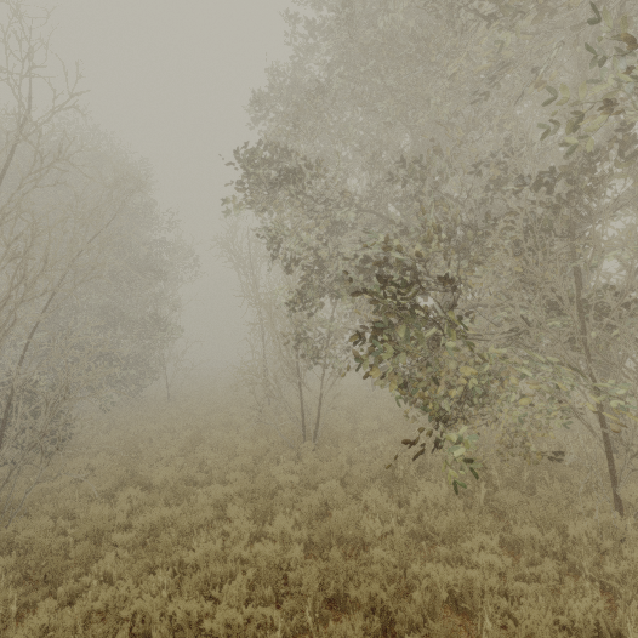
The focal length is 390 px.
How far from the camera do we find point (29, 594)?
20.4 ft

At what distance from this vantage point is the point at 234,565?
20.4ft

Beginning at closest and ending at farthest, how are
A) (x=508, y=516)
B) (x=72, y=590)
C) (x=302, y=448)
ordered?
(x=72, y=590) → (x=508, y=516) → (x=302, y=448)

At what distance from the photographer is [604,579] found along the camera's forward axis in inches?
204

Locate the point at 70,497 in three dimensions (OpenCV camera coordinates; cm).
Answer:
(-620, 446, 996)

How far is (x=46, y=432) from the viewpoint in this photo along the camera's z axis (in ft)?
28.3

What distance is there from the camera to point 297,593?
5537mm

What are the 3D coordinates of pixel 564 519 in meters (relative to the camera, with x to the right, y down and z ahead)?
(3.77, 3.06, 5.98)

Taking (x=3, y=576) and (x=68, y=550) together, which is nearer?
(x=3, y=576)

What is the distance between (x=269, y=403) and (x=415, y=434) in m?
7.71

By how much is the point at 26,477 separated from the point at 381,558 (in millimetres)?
11583

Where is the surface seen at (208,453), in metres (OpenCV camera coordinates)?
(-3.52, 4.24, 12.54)

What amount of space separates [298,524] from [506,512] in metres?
3.74

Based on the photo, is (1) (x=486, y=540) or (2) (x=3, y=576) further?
(2) (x=3, y=576)

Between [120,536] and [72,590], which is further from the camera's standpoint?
[120,536]

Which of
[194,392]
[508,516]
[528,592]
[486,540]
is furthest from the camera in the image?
[194,392]

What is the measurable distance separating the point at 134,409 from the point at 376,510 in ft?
57.9

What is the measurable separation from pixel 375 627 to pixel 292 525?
10.5 ft

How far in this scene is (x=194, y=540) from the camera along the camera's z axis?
23.5ft

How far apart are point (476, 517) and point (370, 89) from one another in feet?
35.8

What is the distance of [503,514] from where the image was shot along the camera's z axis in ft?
23.1

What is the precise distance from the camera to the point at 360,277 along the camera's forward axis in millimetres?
8501

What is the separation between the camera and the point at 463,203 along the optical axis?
7.70 m
